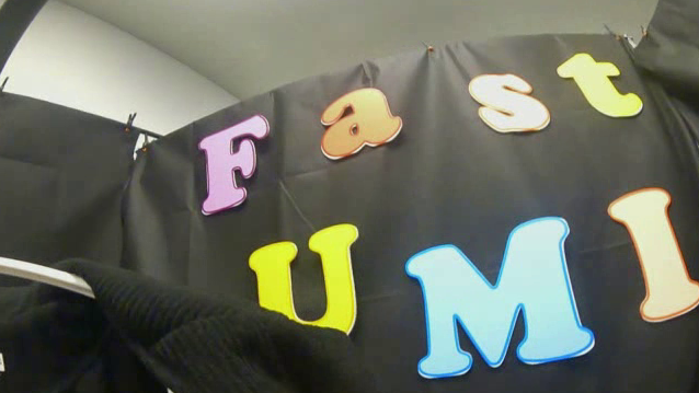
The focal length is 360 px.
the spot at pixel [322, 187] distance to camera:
34.8 inches
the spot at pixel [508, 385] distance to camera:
19.9 inches
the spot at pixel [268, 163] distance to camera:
39.3 inches
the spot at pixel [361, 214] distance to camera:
31.8 inches
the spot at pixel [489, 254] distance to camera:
25.6 inches
